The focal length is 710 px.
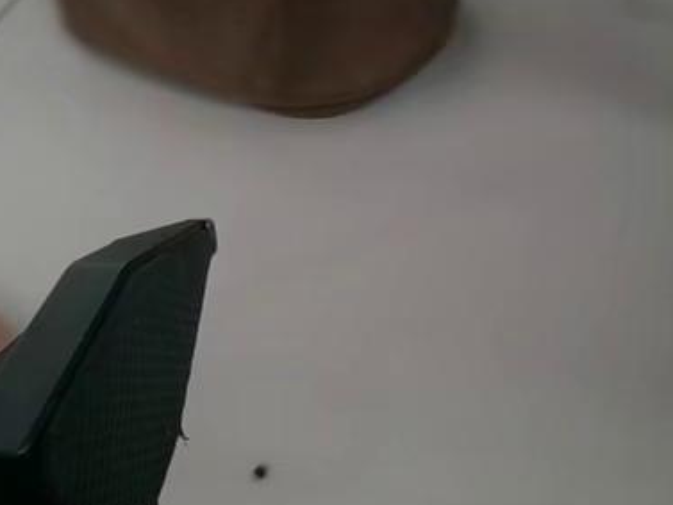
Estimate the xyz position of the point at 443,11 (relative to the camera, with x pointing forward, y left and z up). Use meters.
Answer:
(0.384, -0.060, 0.136)

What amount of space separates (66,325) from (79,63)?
33.0cm

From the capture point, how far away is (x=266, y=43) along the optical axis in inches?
13.51

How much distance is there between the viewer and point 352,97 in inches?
14.16

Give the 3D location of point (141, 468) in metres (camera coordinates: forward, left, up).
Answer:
(0.079, 0.021, -0.023)

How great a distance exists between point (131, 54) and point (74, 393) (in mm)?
328

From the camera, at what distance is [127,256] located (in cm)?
8.1

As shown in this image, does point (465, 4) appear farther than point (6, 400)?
Yes

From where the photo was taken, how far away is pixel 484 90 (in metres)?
0.375

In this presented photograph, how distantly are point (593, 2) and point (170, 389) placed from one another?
418 mm

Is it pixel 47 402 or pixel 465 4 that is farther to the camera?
pixel 465 4

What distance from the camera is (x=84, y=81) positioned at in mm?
359

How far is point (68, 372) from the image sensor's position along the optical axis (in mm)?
65

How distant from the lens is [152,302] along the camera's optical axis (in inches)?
3.20

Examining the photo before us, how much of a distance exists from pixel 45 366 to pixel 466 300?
25.6cm

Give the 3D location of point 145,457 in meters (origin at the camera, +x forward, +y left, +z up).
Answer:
(0.080, 0.020, -0.022)

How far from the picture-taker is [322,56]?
1.166ft

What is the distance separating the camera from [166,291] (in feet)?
0.281

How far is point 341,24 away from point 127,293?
310 mm
